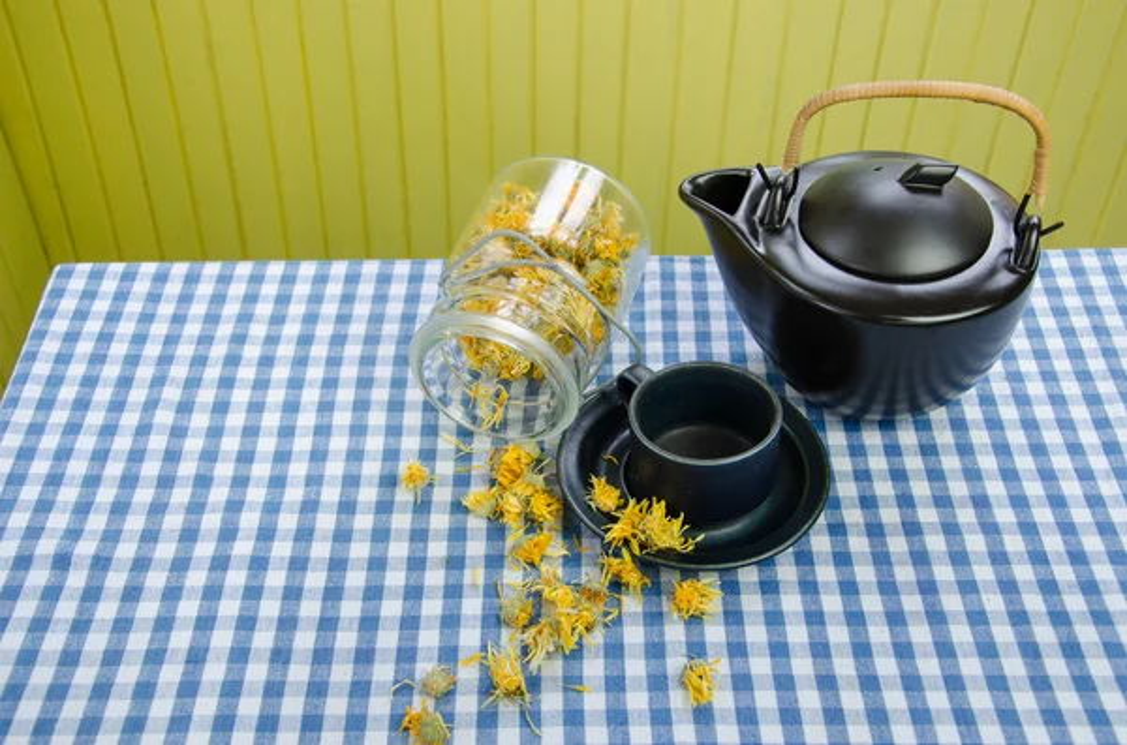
Need to know how long the black saucer is before moving on. Use centimetres. Answer: 14
Could you tell me the width of the black ceramic teapot? Use centimetres. Answer: 17
Does the glass jar @ <534, 297> measure less than 24 cm from side to side? Answer: yes
From the camera, how far is the black ceramic teapot? Use centimetres. Answer: 88
What would the teapot lid measure tip to tip? Use centimetres. Answer: 10
Quick check: width of the black ceramic cup? Use centimetres. Answer: 9
